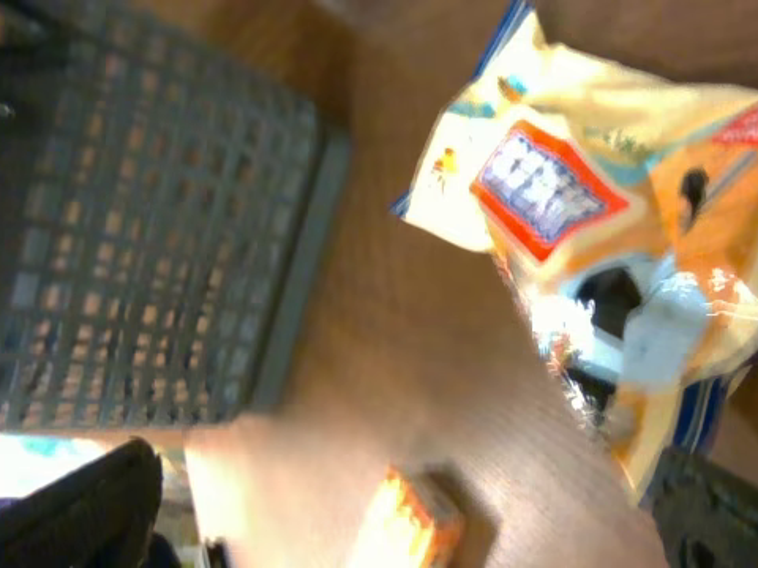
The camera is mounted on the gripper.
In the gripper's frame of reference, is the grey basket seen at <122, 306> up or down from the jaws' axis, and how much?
Down: 13.1 cm

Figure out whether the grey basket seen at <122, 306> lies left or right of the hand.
Left

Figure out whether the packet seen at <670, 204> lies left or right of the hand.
Right

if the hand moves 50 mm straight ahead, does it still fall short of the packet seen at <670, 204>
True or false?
True

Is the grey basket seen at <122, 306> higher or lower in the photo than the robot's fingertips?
Higher

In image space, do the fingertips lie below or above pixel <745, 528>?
Above

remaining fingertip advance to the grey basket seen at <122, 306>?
31.8 cm

